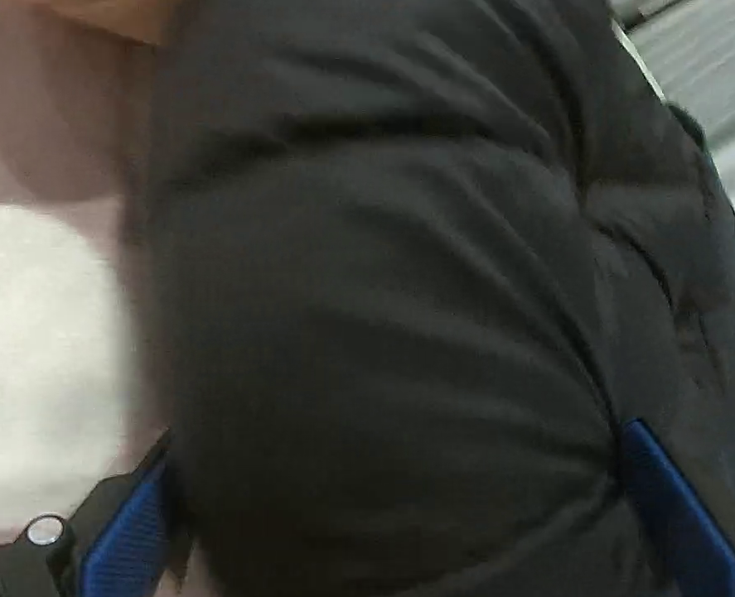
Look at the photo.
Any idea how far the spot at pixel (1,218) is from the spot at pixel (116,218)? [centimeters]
It comes to 3.2 centimeters.
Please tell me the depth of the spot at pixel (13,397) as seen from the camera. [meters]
0.089 meters or so.
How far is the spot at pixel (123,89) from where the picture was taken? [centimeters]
It's roughly 13.4 centimeters from the lens.
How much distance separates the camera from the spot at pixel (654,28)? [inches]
The spot at pixel (654,28) sits about 37.8 inches away.
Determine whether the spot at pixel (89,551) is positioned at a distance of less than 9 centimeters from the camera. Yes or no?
yes
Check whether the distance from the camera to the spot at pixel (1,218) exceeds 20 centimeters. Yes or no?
no
